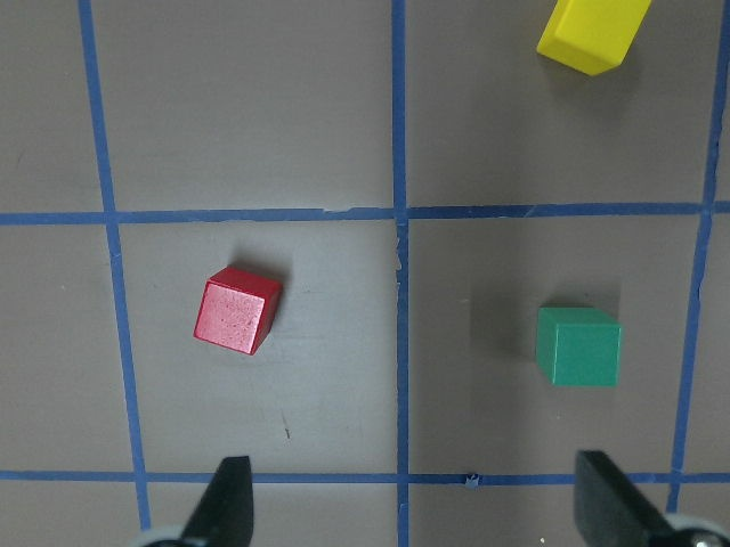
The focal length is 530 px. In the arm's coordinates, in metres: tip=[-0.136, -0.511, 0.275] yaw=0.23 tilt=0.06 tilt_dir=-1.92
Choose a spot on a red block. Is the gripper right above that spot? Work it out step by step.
Red block: pixel (240, 302)
Spot straight below the gripper: (396, 289)
Error right in the picture ≈ -0.118 m
Error up in the picture ≈ 0.001 m
Picture right, in the arm's axes = (cos(yaw), sin(yaw)) = (cos(0.23), sin(0.23)) = (0.974, 0.228)
Picture up, in the arm's axes = (-sin(yaw), cos(yaw)) = (-0.228, 0.974)
Move = error right × picture right + error up × picture up = -0.118 × (0.974, 0.228) + 0.001 × (-0.228, 0.974) = (-0.115, -0.026) m
Target = tip + move = (-0.136, -0.511) + (-0.115, -0.026) = (-0.251, -0.537) m
Length of the move = √((-0.115)² + (-0.026)²) = 0.118 m
Lined up (within 0.02 m)? 0.118 ≥ 0.02, so no
